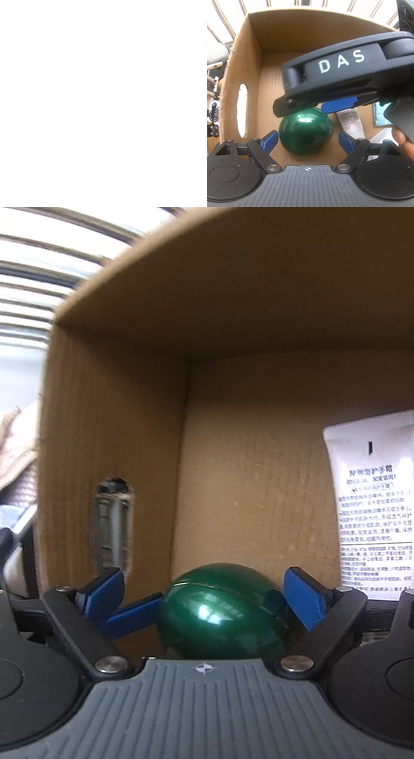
Q1. Tell me the distance from the camera to the spot at (x=354, y=11). Reply in plain English.
A1. The picture puts the spot at (x=354, y=11) at a depth of 45.2 centimeters.

Q2. Let me know the depth of the spot at (x=362, y=14). Reply in plain English.
A2. Along the camera's viewing axis, the spot at (x=362, y=14) is 45.6 centimeters out.

Q3. Which is closest to the camera between the spot at (x=223, y=147) and the spot at (x=372, y=107)? Reply in plain English.
A3. Looking at the spot at (x=223, y=147) and the spot at (x=372, y=107), what sits nearer the lens is the spot at (x=223, y=147).

Q4. Does the spot at (x=369, y=129) fall at a range of less than 9 centimeters from the camera? (yes/no)
A4. no

Q5. What's the camera's distance to the spot at (x=264, y=162)? Reply in plain English.
A5. Looking through the camera, the spot at (x=264, y=162) is about 6.4 centimeters away.

Q6. Depth reading at the spot at (x=327, y=184)? Reply in plain English.
A6. Measured from the camera, the spot at (x=327, y=184) is 4.8 centimeters away.

Q7. The spot at (x=354, y=11) from the spot at (x=223, y=147), distance? Reply in plain English.
A7. The 3D distance between the spot at (x=354, y=11) and the spot at (x=223, y=147) comes to 70.6 centimeters.

Q8. How far is the spot at (x=362, y=14) from the spot at (x=264, y=162)? Reply in plain English.
A8. A straight line from the spot at (x=362, y=14) to the spot at (x=264, y=162) would be 71.4 centimeters long.

